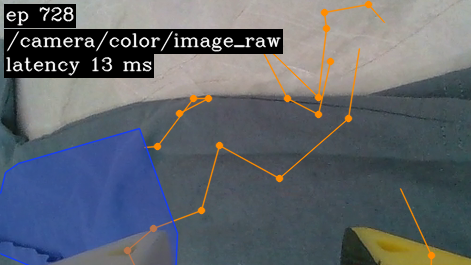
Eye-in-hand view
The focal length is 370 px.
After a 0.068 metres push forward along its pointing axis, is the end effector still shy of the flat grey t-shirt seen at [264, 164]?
yes
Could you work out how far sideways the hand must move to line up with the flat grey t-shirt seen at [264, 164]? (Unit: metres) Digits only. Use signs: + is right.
0.006
